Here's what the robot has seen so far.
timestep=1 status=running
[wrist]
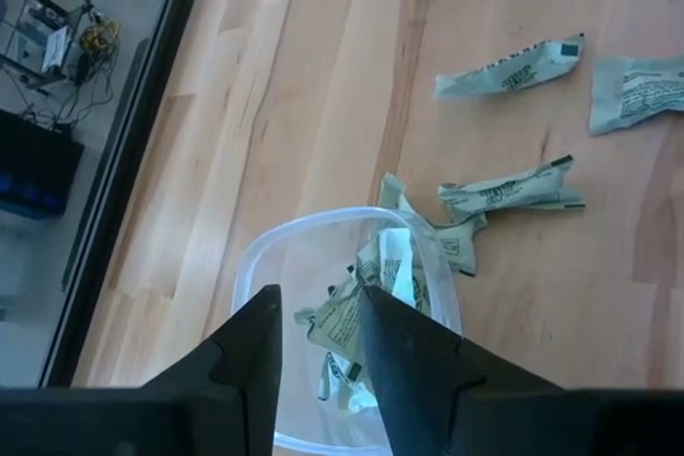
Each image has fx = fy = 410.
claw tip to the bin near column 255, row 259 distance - 2.8 inches.
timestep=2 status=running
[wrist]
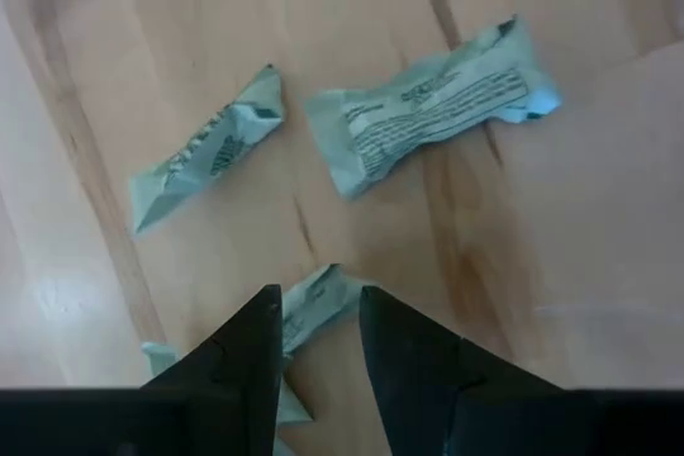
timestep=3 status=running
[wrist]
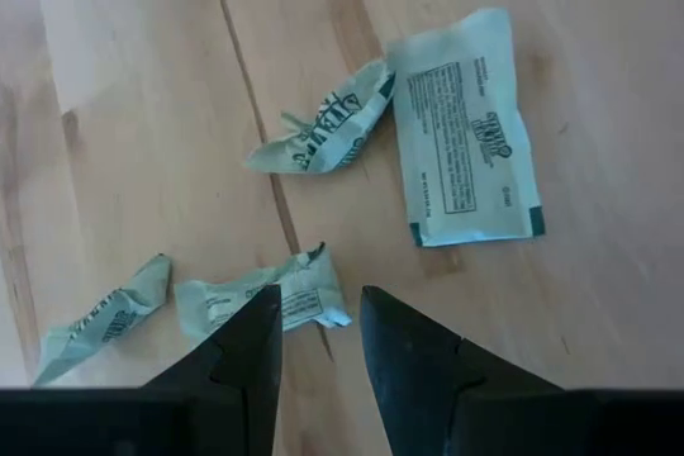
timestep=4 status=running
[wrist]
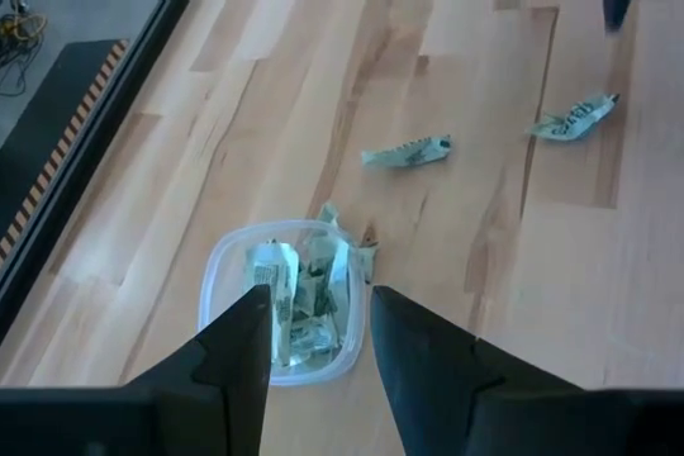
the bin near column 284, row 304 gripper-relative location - 0.4 inches left, then 2.0 inches down, then 3.4 inches forward.
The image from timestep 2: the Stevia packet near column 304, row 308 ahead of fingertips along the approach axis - 0.3 inches.
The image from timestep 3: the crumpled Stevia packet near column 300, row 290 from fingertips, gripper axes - 0.2 inches left, then 0.0 inches up, then 0.2 inches forward.
